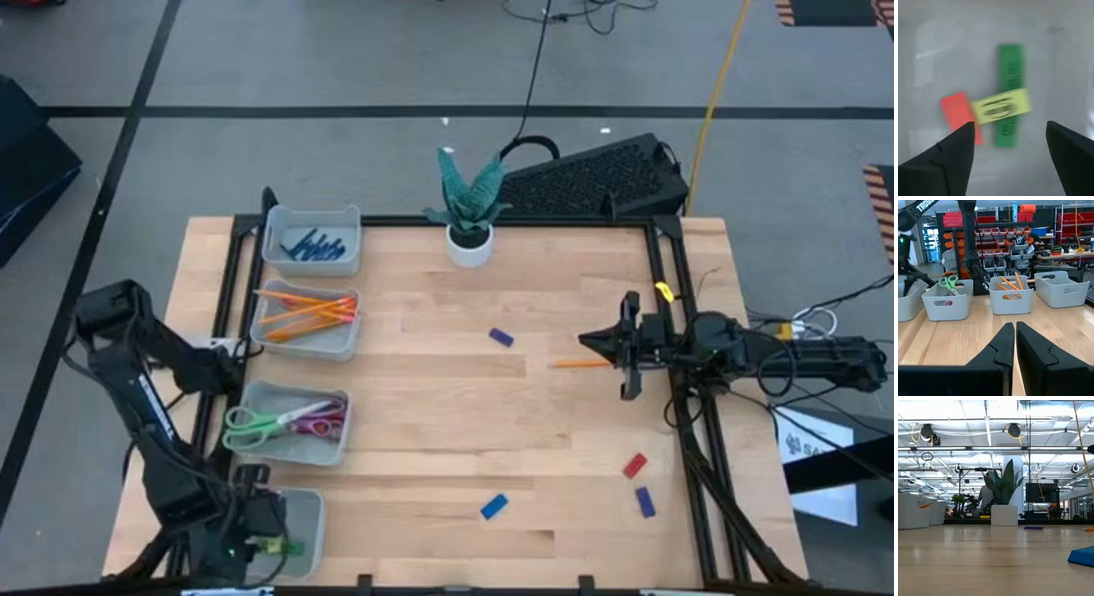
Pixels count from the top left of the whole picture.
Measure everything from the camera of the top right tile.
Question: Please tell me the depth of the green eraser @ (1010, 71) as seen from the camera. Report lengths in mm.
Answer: 158 millimetres from the camera.

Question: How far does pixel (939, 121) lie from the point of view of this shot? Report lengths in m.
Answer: Approximately 0.155 metres.

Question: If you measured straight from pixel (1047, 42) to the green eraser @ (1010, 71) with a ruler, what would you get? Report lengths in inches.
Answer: Roughly 1.8 inches in a straight line.

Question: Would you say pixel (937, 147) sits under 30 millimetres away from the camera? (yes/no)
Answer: no

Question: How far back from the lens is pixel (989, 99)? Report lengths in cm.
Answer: 14.7 centimetres from the camera.

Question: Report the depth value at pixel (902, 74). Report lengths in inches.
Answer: I'd estimate 5.6 inches.

